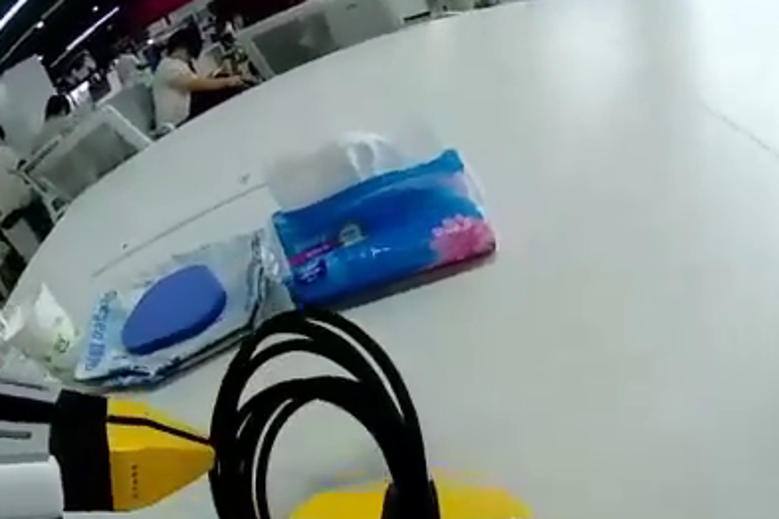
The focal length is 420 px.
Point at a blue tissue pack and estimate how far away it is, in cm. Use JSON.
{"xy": [403, 222], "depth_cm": 27.2}
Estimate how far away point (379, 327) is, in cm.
25.8
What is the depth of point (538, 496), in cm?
16.5
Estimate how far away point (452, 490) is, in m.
0.103
